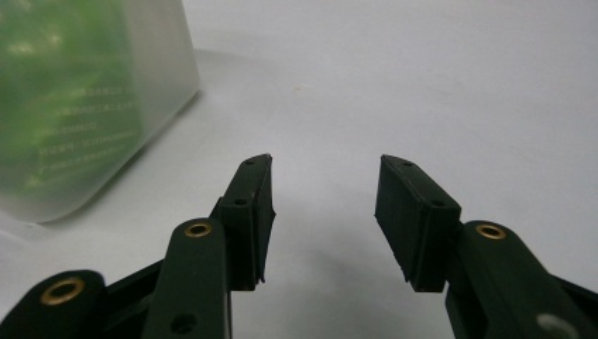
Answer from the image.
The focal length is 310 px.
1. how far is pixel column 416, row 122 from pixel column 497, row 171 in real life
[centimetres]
It comes to 4.9 cm.
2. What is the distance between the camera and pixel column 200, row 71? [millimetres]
Looks like 232 mm.
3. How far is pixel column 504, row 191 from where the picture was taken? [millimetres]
I'd estimate 142 mm.
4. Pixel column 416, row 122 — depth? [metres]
It's about 0.177 m away.
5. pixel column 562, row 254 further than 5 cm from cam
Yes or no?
Yes
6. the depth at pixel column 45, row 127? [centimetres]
Its depth is about 11.9 cm.
